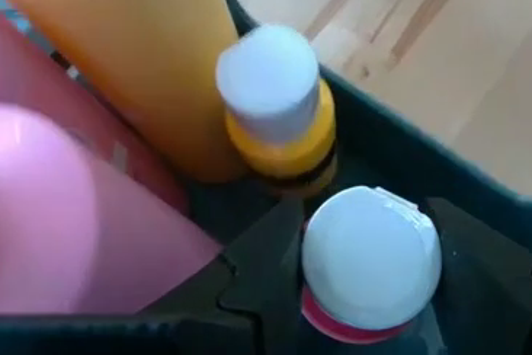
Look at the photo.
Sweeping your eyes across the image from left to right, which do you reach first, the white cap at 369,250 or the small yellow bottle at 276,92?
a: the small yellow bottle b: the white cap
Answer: a
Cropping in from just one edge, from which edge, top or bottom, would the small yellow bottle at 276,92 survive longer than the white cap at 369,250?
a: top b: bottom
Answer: b
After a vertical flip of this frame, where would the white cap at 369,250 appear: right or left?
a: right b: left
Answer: a
